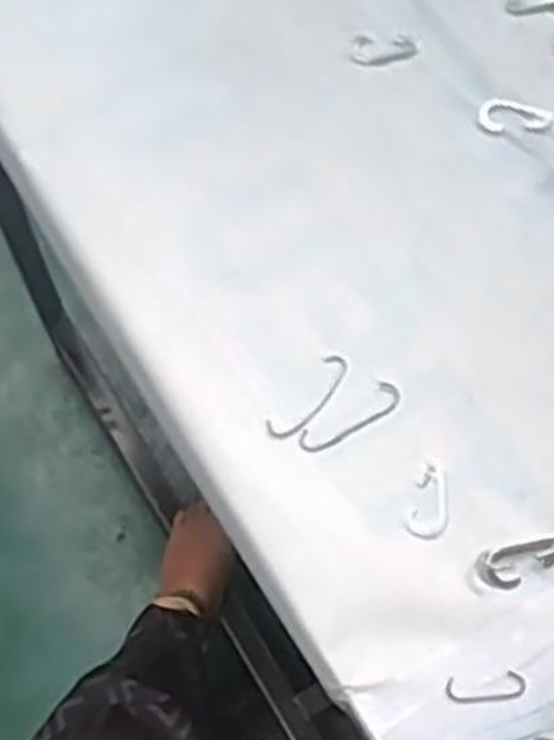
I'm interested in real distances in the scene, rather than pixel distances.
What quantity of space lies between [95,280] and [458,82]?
8.83 inches

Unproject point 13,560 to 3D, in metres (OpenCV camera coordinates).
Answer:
(-0.342, 0.250, 1.263)

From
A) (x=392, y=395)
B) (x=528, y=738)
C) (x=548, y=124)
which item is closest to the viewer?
(x=528, y=738)

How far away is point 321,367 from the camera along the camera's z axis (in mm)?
473

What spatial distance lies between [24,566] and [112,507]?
0.136 metres

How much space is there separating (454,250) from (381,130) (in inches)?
3.25

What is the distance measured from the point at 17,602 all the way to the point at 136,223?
2.766 feet

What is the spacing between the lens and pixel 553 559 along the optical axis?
422 mm

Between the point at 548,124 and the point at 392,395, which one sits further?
the point at 548,124

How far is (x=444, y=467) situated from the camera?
447 mm

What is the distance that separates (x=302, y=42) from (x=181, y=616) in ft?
2.024

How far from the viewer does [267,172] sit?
0.535 metres

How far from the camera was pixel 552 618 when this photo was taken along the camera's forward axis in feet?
1.346

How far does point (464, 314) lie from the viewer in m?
0.488

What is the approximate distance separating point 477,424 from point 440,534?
5.8 centimetres

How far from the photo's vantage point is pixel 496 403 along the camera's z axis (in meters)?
0.462

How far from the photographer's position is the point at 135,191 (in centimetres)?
52.5

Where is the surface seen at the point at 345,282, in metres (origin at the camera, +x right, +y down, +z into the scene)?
(0.035, -0.042, 0.501)

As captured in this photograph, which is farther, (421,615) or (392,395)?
(392,395)

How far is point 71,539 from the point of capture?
4.142ft

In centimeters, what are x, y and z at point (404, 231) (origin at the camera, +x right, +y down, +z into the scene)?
(6.6, -6.8, 51.4)

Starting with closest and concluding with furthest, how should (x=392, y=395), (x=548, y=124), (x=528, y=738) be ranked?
(x=528, y=738) → (x=392, y=395) → (x=548, y=124)
